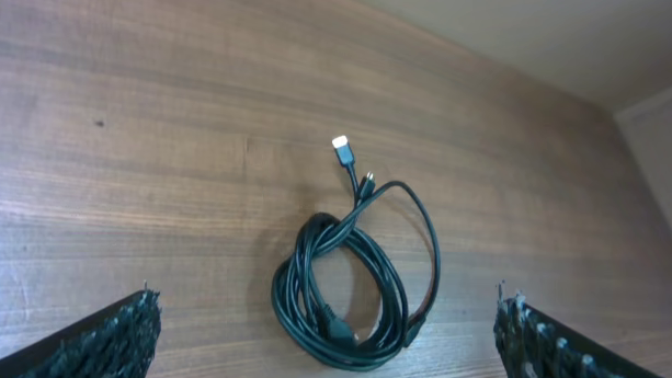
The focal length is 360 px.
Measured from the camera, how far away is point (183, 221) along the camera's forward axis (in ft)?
0.932

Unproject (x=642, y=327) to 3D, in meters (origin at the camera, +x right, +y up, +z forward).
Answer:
(0.487, -0.219, 0.563)

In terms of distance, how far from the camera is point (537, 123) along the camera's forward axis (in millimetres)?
670

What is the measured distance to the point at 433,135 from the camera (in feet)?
1.619

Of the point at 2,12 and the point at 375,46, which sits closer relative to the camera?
the point at 2,12

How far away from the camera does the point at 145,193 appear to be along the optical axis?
0.913ft

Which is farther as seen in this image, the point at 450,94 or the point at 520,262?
the point at 450,94

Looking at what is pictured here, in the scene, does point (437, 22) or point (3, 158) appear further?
point (437, 22)

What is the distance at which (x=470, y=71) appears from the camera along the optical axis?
0.622m

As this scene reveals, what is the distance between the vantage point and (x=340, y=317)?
318 mm

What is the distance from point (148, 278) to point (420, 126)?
1.222 ft

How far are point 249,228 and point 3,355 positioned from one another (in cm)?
17.0

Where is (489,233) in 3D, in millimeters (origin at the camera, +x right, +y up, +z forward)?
(201, -59, 468)

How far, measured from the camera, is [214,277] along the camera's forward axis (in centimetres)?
27.9

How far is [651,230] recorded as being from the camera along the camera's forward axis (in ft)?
2.399

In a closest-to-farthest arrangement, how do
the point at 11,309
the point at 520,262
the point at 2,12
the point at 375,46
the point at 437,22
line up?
the point at 11,309, the point at 2,12, the point at 520,262, the point at 375,46, the point at 437,22

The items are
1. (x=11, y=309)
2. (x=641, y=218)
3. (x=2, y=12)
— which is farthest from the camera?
(x=641, y=218)

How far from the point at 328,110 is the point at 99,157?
0.235 meters

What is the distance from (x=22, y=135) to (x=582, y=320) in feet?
2.154

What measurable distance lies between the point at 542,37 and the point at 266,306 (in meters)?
0.678

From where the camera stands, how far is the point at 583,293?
521 mm

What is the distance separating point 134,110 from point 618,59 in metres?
0.888

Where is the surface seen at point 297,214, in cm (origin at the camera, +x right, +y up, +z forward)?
(-3.7, -2.4, 33.8)
